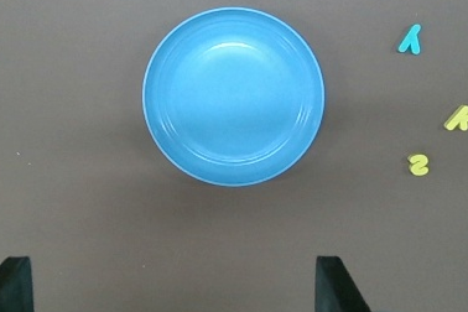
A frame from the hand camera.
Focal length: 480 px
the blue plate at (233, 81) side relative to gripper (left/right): Right.
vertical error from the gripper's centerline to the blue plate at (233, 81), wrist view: Up by 3.4 centimeters.
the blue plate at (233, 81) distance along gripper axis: 38.0 centimeters.
